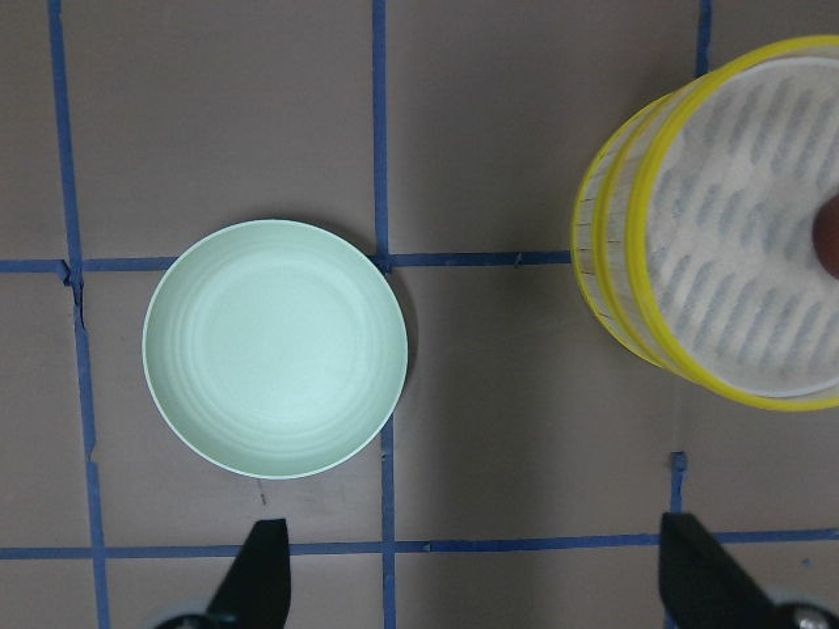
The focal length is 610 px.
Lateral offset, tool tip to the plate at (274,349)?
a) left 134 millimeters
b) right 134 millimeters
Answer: a)
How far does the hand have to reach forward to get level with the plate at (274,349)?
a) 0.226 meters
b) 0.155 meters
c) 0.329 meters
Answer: c)
